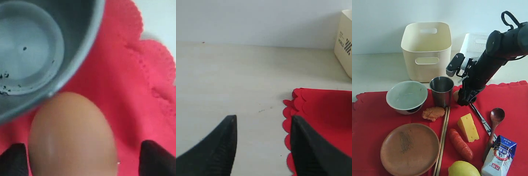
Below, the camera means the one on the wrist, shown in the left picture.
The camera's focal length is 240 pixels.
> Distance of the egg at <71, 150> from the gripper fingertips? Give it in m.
0.025 meters
